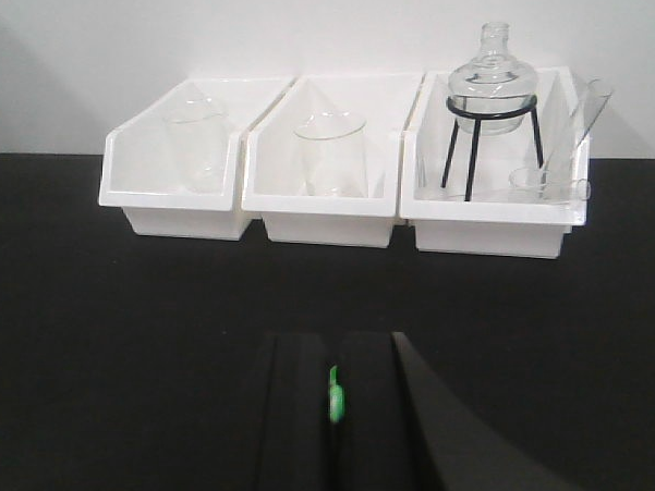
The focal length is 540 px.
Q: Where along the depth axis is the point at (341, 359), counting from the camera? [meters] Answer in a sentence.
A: The z-distance from the camera to the point at (341, 359) is 0.105 m.
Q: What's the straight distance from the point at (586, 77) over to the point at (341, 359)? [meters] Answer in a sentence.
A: The real-world distance between the point at (586, 77) and the point at (341, 359) is approximately 0.600 m.
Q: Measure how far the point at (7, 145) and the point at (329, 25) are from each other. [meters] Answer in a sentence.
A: The real-world distance between the point at (7, 145) and the point at (329, 25) is approximately 0.566 m.
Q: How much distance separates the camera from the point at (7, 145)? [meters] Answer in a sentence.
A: From the lens, the point at (7, 145) is about 0.857 m away.
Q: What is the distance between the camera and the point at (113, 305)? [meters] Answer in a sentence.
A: In this image, the depth of the point at (113, 305) is roughly 0.510 m.
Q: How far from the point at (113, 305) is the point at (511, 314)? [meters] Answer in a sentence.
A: The straight-line distance between the point at (511, 314) and the point at (113, 305) is 0.356 m.
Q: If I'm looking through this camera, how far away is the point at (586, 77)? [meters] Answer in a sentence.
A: Seen from the camera, the point at (586, 77) lies at a depth of 0.592 m.
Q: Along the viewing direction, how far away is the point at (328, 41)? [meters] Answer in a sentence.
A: From where the picture was taken, the point at (328, 41) is about 0.638 m away.
